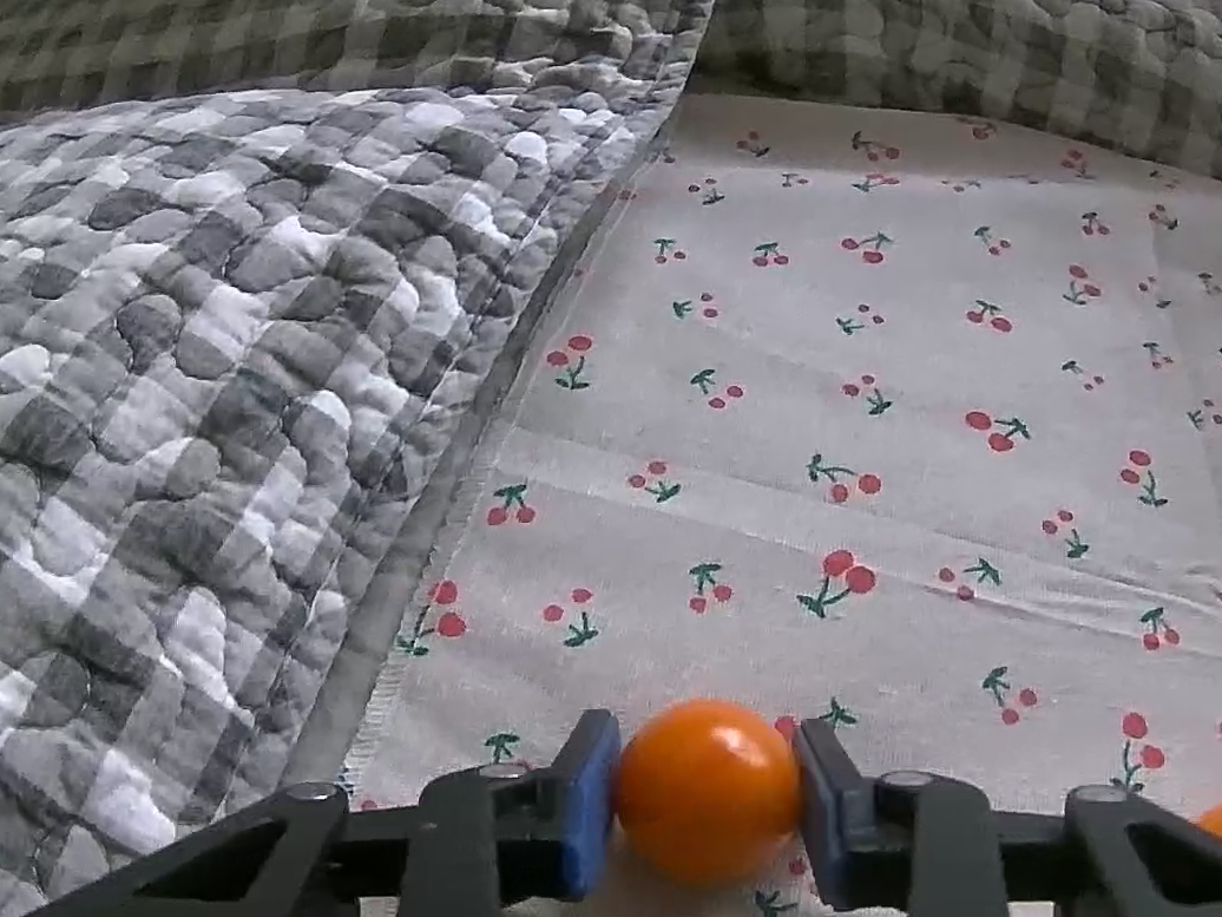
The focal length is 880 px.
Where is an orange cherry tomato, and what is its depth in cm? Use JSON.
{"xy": [707, 790], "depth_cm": 12.7}
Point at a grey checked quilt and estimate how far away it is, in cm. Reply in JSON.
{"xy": [137, 358], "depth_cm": 14.8}
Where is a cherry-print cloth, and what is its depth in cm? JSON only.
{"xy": [1022, 459], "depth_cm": 21.5}
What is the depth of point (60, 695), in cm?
11.8
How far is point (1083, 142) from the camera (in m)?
0.307
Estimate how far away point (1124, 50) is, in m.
0.283
